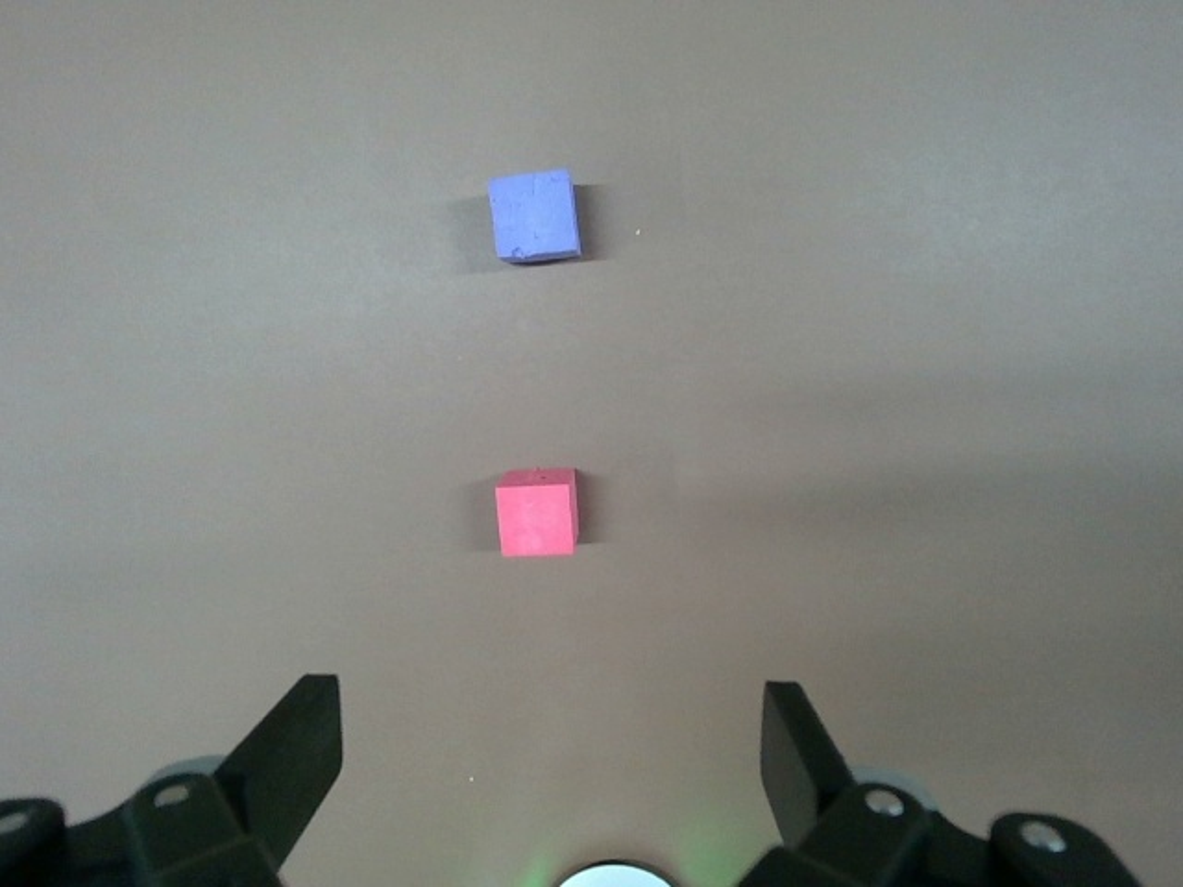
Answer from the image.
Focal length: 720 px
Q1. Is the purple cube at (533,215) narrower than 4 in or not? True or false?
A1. true

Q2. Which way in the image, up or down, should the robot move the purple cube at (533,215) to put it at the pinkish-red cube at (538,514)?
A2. down

